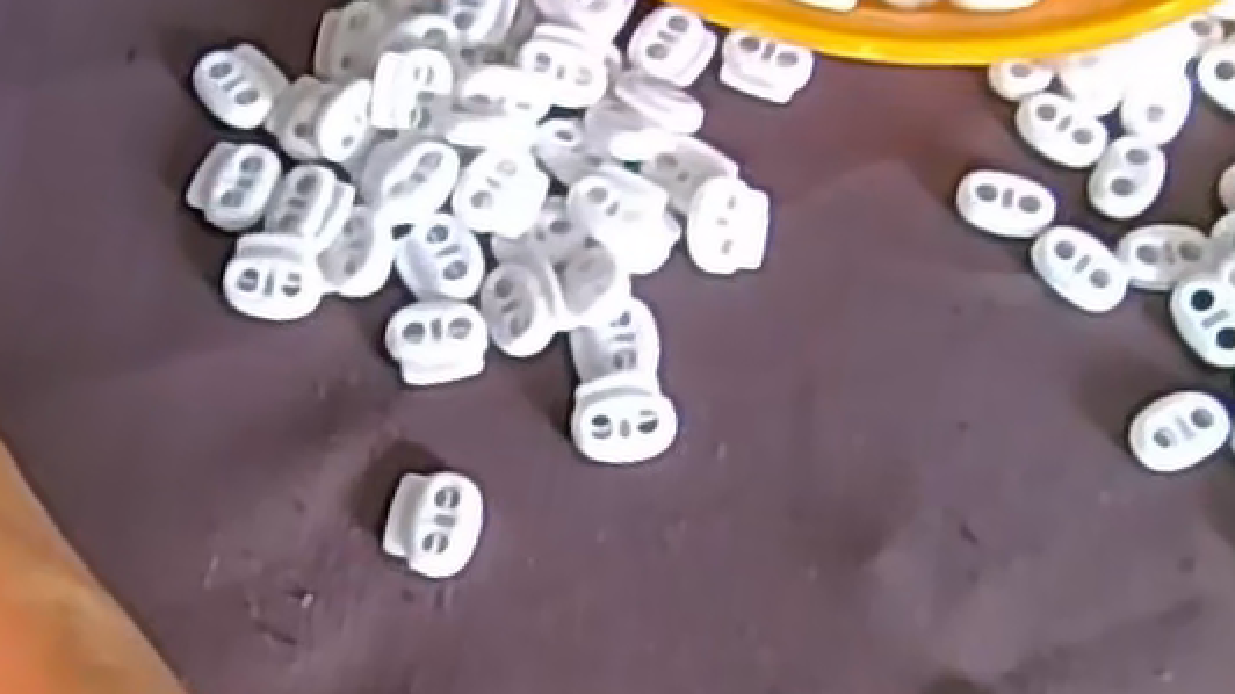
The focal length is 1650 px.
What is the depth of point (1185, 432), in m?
0.36
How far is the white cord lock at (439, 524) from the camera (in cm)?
35.1
